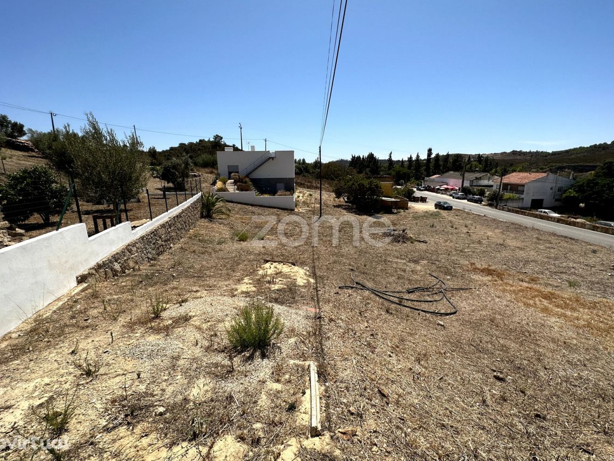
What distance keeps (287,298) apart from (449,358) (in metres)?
3.97

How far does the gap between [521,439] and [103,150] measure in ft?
47.5

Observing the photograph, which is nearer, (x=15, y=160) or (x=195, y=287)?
(x=195, y=287)

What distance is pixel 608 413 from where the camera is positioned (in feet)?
12.9

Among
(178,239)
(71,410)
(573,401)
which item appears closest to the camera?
(71,410)

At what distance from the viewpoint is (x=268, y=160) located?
3200 cm

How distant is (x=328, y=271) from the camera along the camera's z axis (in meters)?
9.83

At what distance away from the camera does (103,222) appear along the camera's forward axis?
25.9ft

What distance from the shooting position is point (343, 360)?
4.60m

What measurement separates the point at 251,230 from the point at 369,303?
10061 millimetres

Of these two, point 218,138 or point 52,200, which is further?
point 218,138

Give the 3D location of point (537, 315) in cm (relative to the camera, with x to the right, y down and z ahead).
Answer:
(660, 244, 709)

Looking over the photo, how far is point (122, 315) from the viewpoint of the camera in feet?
17.0

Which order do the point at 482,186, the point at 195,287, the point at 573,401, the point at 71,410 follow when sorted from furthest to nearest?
1. the point at 482,186
2. the point at 195,287
3. the point at 573,401
4. the point at 71,410

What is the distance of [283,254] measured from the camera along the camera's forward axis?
1144 centimetres

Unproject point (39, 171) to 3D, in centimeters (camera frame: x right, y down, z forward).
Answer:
(-895, -198, 889)

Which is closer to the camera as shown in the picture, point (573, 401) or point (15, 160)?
point (573, 401)

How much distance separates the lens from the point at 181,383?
11.9 feet

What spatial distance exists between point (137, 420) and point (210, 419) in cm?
81

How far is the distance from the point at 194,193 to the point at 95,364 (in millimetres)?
16410

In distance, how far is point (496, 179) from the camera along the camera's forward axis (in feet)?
213

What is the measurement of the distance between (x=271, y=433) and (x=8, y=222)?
33.8 feet

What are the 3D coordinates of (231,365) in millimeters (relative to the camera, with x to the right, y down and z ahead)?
(-1175, 2140, 4088)
